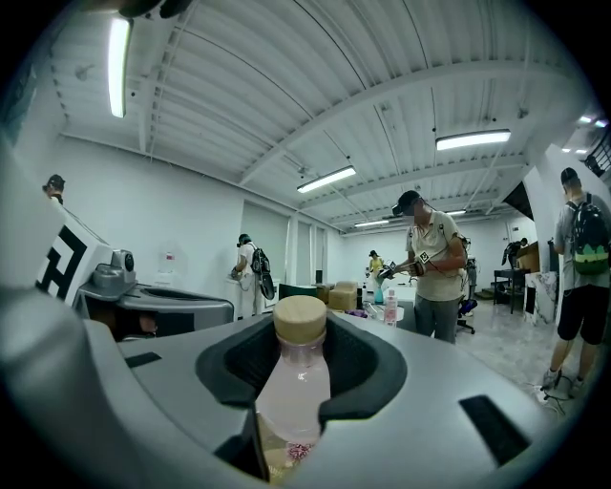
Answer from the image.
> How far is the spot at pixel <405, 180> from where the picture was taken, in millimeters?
2314 mm
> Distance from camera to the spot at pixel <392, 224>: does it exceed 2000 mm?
Yes
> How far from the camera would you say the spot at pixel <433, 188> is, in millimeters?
2584 mm
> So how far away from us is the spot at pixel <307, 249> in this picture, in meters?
4.550 m
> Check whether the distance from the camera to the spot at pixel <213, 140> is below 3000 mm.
Yes
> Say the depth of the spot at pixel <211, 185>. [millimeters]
2411 mm
